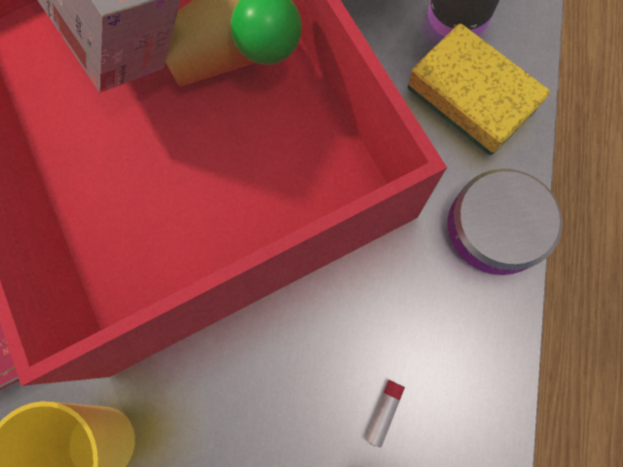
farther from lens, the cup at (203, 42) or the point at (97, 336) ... cup at (203, 42)
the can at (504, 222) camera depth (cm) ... 39.2
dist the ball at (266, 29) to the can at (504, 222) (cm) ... 23.9
